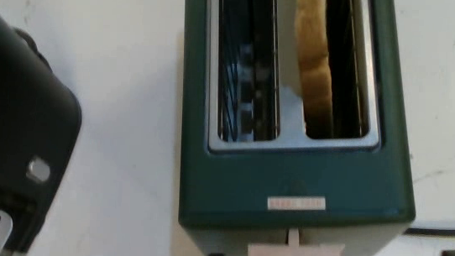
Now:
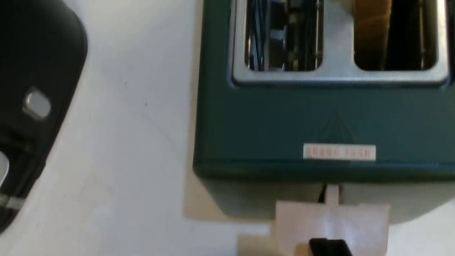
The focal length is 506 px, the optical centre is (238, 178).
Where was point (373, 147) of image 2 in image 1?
[323, 198]
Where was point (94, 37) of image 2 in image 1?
[87, 107]
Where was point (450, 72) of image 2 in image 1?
[381, 139]
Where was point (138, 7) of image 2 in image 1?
[125, 80]
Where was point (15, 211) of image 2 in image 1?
out of view
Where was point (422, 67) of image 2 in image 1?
[360, 134]
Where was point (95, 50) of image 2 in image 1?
[87, 119]
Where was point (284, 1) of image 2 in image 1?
[250, 80]
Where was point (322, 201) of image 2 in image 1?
[287, 242]
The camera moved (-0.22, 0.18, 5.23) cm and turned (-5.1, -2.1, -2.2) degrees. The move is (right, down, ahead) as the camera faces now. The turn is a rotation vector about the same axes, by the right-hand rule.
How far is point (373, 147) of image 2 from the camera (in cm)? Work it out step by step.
In image 1: (323, 198)
Lens distortion: small
Corrected for the turn = (323, 198) rotated by (5.1, 2.1, 2.2) degrees = (342, 157)
Parallax in x = 342 - 373 = -31 px
Pixels from centre = 342 - 238 = 104 px
Depth = (focal length * move right - pixels from centre * move ahead) / parallax = (506 * (-0.22) - 104 * 5.23) / (-31) = (-111.32 - 543.92) / (-31) = -655.24 / (-31) = 21.1 cm
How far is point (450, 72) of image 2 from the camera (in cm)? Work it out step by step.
In image 1: (381, 139)
Lens distortion: small
Corrected for the turn = (381, 139) rotated by (5.1, 2.1, 2.2) degrees = (405, 99)
Parallax in x = 405 - 450 = -45 px
Pixels from centre = 405 - 238 = 167 px
Depth = (focal length * move right - pixels from centre * move ahead) / parallax = (506 * (-0.22) - 167 * 5.23) / (-45) = (-111.32 - 873.41) / (-45) = -984.73 / (-45) = 21.9 cm
